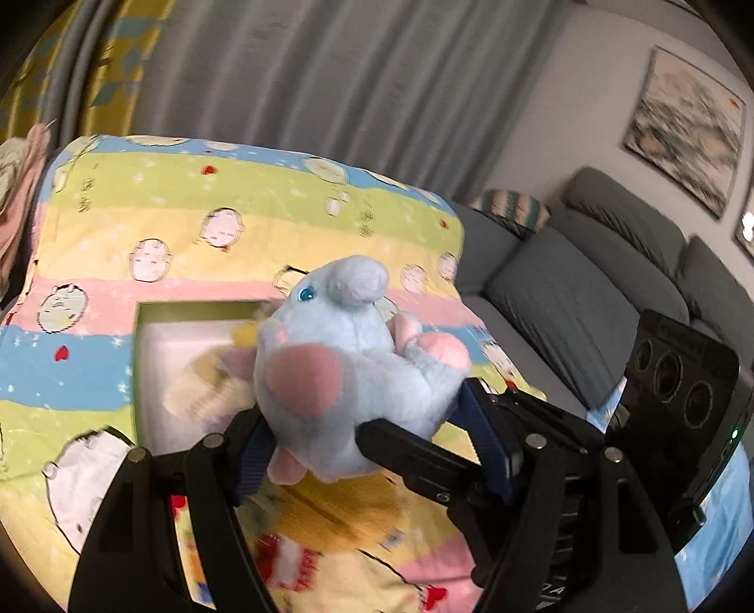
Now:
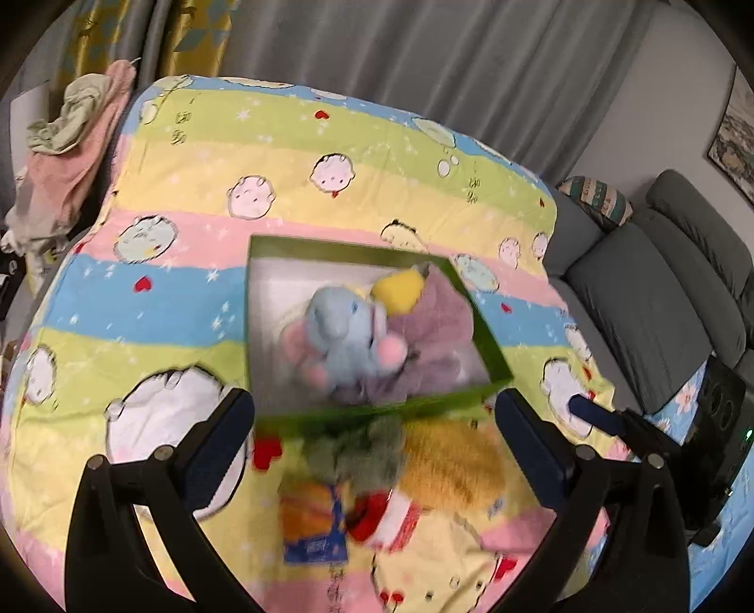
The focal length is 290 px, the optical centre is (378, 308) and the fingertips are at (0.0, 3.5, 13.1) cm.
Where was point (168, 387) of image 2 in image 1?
[89, 448]
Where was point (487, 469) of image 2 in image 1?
[374, 505]
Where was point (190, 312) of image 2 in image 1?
[100, 378]
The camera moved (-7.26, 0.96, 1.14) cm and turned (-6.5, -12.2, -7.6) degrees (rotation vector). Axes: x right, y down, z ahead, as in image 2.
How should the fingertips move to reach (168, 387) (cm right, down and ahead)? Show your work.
In image 1: (89, 448)
Lens distortion: too large to triangulate
Depth by eye ~ 21.3 cm
Right of the camera ~ -19.8 cm
Down from the camera ~ 7.4 cm
Offset = (right, down, depth) - fingertips = (-19.8, 7.4, 21.3) - (0.0, 3.5, 13.1) = (-19.8, 3.9, 8.2) cm
Between the fingers? no
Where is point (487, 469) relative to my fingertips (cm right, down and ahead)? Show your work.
In image 1: (374, 505)
Lens distortion: too large to triangulate
Depth by eye ~ 21.1 cm
Right of the camera ~ 9.5 cm
Down from the camera ~ 14.0 cm
Offset = (right, down, depth) - fingertips = (9.5, 14.0, 21.1) - (0.0, 3.5, 13.1) = (9.5, 10.5, 8.0) cm
Between the fingers? no
